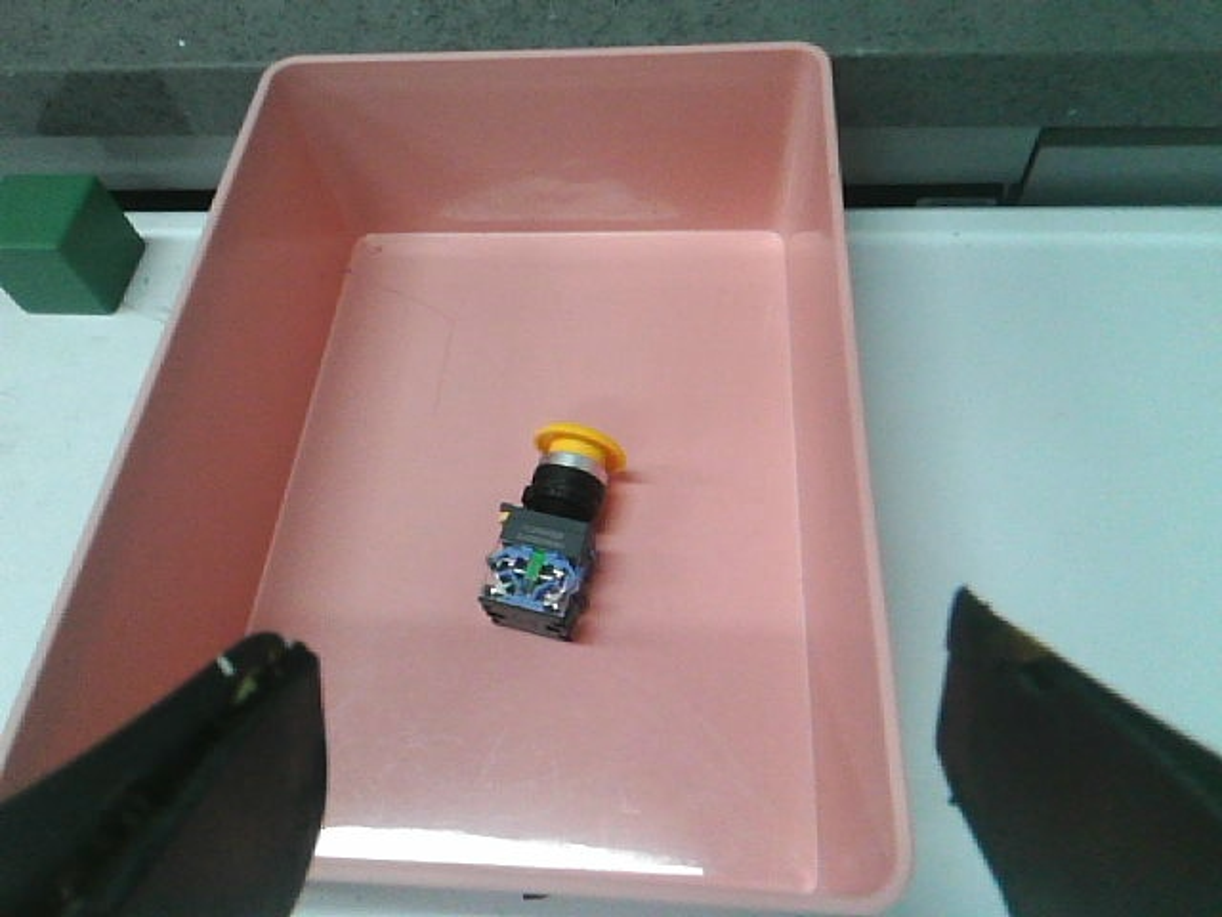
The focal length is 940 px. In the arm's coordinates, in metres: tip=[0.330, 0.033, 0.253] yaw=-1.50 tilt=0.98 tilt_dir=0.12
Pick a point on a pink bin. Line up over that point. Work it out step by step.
Pink bin: pixel (464, 249)
Going straight down, the gripper lands at: (677, 896)
Error right in the image ~ -0.092 m
Error up in the image ~ 0.308 m
Image right, in the arm's axes = (cos(yaw), sin(yaw)) = (cos(-1.50), sin(-1.50)) = (0.071, -0.997)
Image up, in the arm's axes = (-sin(yaw), cos(yaw)) = (0.997, 0.071)
Move = error right * image right + error up * image up = -0.092 * (0.071, -0.997) + 0.308 * (0.997, 0.071) = (0.301, 0.114) m
New position = tip + move = (0.330, 0.033) + (0.301, 0.114) = (0.631, 0.147) m
Length of the move = sqrt(0.301**2 + 0.114**2) = 0.322 m
Lined up already (within 0.02 m)? 0.322 >= 0.02, so no
